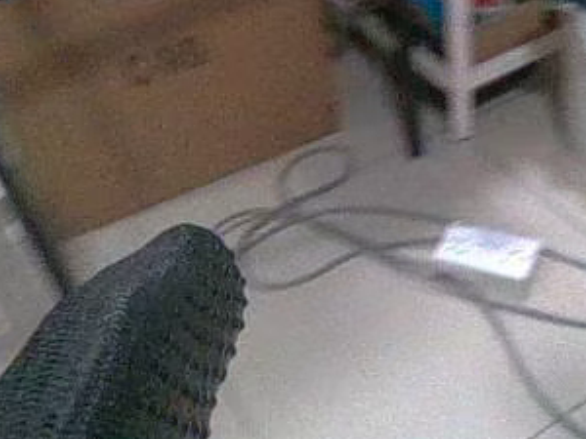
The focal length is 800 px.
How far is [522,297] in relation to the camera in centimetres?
107.0

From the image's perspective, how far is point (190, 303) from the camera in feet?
0.293

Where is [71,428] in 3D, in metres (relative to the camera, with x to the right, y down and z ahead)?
(-0.017, 0.016, 0.066)

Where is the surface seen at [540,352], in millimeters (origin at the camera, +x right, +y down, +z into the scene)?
(318, 173, 1004)

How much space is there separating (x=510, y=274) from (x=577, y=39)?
0.364m

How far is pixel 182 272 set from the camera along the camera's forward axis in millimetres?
88

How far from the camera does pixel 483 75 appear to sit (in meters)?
1.272

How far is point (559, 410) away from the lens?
0.942 meters

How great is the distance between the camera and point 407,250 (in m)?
1.165

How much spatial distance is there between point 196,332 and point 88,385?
23 millimetres

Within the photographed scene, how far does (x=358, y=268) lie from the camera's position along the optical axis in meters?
1.158

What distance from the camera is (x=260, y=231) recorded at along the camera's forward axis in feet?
4.082

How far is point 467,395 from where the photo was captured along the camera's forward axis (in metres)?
0.980

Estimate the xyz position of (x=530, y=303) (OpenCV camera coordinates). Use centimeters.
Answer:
(32.2, 11.5, 105.9)
